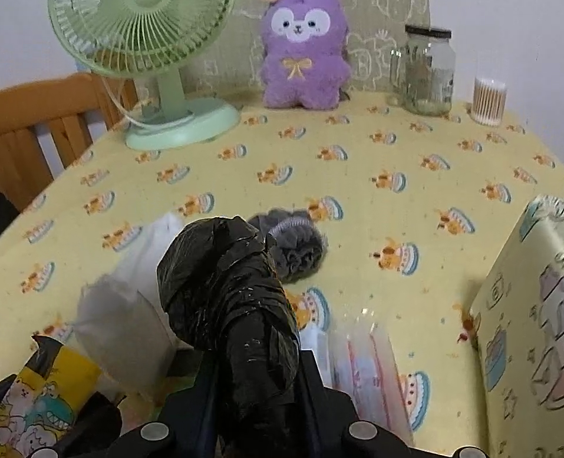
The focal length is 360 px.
the black plastic bag roll at column 241, row 331 vs the grey scrunchie at column 294, row 242 farther - The grey scrunchie.
Euclidean distance the black plastic bag roll at column 241, row 331 to the grey scrunchie at column 294, row 242 - 0.132 m.
camera-to-pixel column 407, row 67 distance - 0.488 m.
line length pixel column 534, row 233 to pixel column 260, row 33 - 0.567 m.
closer to viewer pixel column 475, row 359 vs pixel column 534, row 233 - Pixel column 534, row 233.
depth diff pixel column 291, row 93 - pixel column 56, row 224 - 0.194 m.
